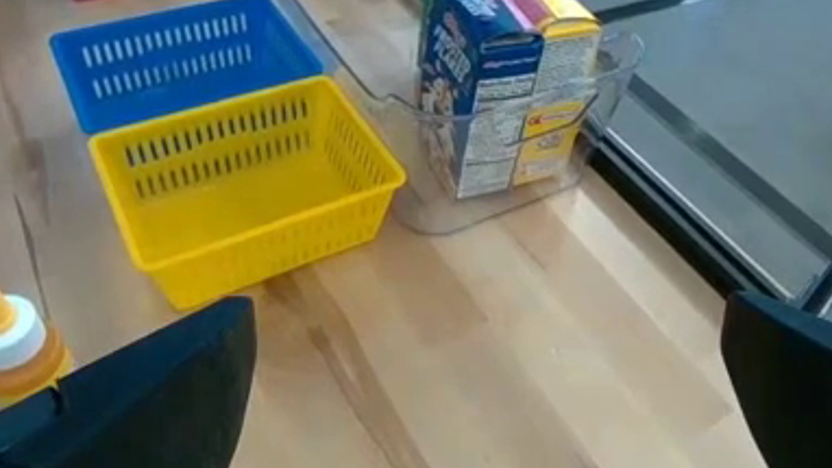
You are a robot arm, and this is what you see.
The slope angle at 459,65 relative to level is 86°.
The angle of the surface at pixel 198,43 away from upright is 10°.
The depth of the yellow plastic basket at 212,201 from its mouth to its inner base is 5.5 cm.
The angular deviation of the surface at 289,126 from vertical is 7°.
